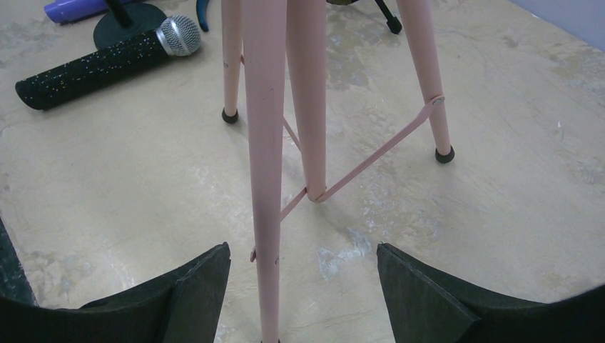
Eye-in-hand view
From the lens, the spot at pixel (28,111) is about 41 centimetres away.
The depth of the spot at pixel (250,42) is 9 centimetres.
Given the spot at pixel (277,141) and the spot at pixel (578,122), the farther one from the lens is the spot at pixel (578,122).
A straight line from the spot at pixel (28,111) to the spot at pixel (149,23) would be 20 centimetres long.
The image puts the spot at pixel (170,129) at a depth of 39 centimetres.
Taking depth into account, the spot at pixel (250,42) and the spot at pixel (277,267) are 13 centimetres apart.
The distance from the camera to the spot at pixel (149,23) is 44 centimetres.
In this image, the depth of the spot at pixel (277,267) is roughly 18 centimetres.
